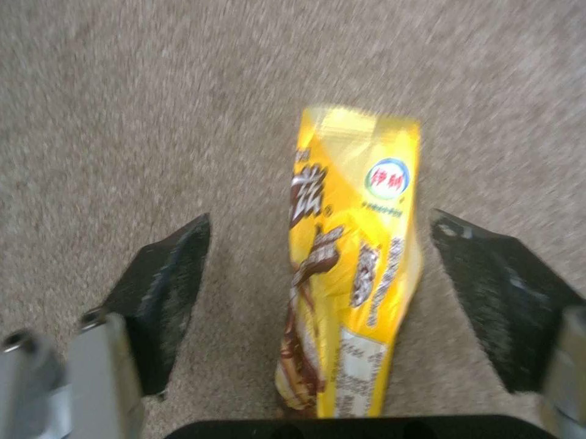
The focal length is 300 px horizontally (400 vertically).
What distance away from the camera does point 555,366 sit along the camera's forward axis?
0.072m

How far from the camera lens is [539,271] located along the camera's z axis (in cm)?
8.3

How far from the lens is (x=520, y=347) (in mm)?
81

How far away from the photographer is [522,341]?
8.1cm

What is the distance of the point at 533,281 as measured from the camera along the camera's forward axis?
3.15 inches

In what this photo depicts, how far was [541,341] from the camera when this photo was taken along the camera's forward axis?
0.076 m

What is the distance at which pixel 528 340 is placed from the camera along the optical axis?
79 mm
